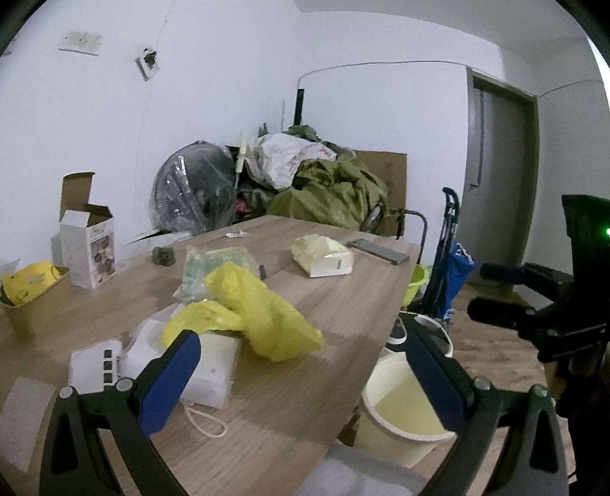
Q1. how much farther is the point at column 463, row 335 compared to the point at column 386, row 240
Use cm.
A1. 63.0

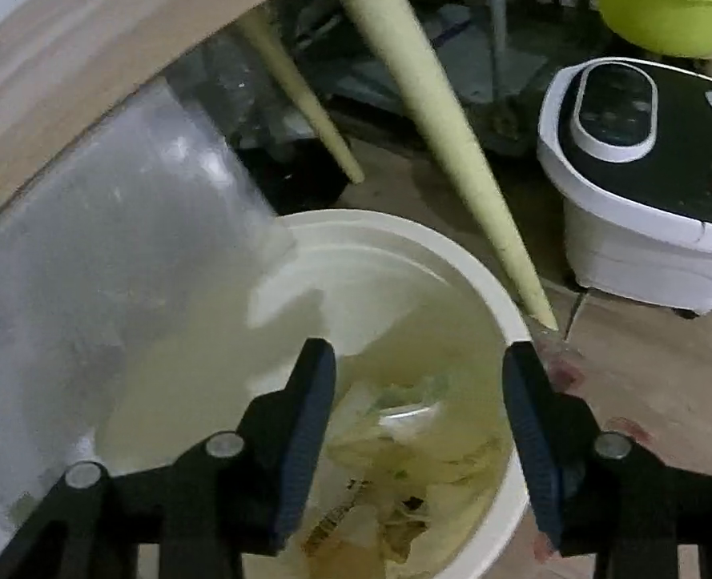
Q2. how much farther is the point at column 533, row 2 compared to the point at column 197, row 215
Use cm.
A2. 105.5

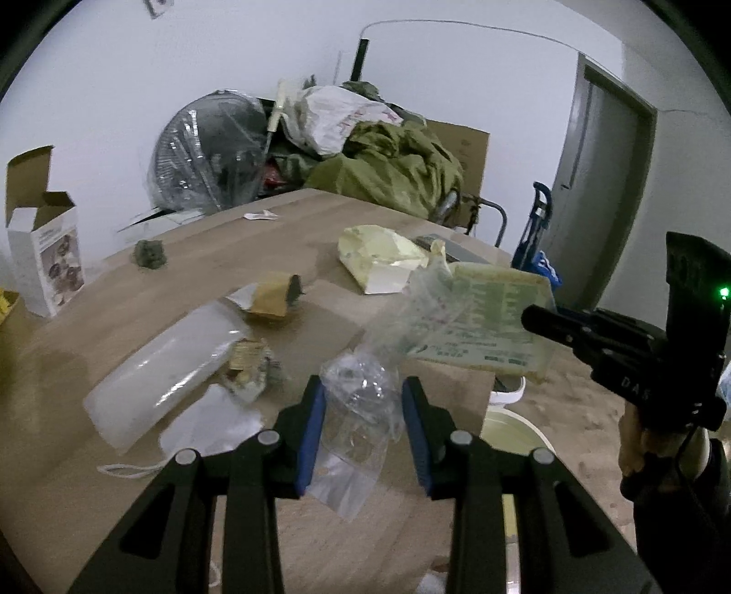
Q3. how much farther is the point at column 478, row 213 compared to the point at column 528, row 506
Use cm.
A3. 124.0

